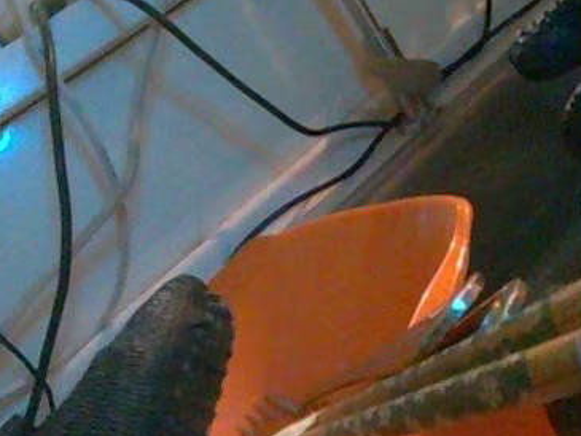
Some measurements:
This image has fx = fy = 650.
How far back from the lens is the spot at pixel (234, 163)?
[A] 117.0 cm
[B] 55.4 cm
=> B
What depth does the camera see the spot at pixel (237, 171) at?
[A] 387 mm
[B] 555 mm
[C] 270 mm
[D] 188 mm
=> B
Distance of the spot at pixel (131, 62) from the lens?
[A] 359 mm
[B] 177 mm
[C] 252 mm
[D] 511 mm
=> D
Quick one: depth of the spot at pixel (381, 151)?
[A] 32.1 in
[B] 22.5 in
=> B
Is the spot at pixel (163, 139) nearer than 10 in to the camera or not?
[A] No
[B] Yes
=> A
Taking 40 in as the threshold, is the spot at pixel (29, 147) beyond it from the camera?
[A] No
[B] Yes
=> A
